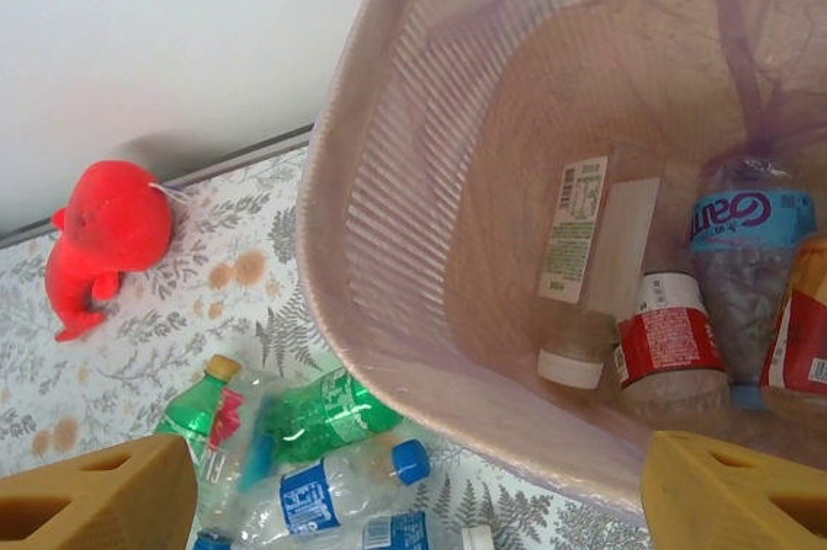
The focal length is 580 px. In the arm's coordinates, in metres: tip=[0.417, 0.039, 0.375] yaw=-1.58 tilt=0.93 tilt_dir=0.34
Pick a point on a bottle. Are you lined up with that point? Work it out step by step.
Bottle: at (823, 363)
Spot straight below the gripper: (514, 471)
Offset right in the picture ≈ 0.106 m
Offset up in the picture ≈ 0.051 m
Picture right, in the arm's axes = (cos(yaw), sin(yaw)) = (cos(-1.58), sin(-1.58)) = (-0.009, -1.000)
Picture up, in the arm's axes = (-sin(yaw), cos(yaw)) = (1.000, -0.009)
Move = offset right × picture right + offset up × picture up = 0.106 × (-0.009, -1.000) + 0.051 × (1.000, -0.009) = (0.050, -0.106) m
Goal = tip + move = (0.417, 0.039) + (0.050, -0.106) = (0.467, -0.067) m
Distance to move = √(0.050² + (-0.106)²) = 0.117 m
Lined up (within 0.02 m)? 0.117 ≥ 0.02, so no
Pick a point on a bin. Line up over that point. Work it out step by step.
Bin: at (524, 37)
Spot straight below the gripper: (514, 471)
Offset right in the picture ≈ -0.004 m
Offset up in the picture ≈ 0.219 m
Picture right, in the arm's axes = (cos(yaw), sin(yaw)) = (cos(-1.58), sin(-1.58)) = (-0.009, -1.000)
Picture up, in the arm's axes = (-sin(yaw), cos(yaw)) = (1.000, -0.009)
Move = offset right × picture right + offset up × picture up = -0.004 × (-0.009, -1.000) + 0.219 × (1.000, -0.009) = (0.219, 0.002) m
Goal = tip + move = (0.417, 0.039) + (0.219, 0.002) = (0.636, 0.041) m
Distance to move = √(0.219² + 0.002²) = 0.219 m
Lined up to begin with (within 0.02 m)? 0.219 ≥ 0.02, so no
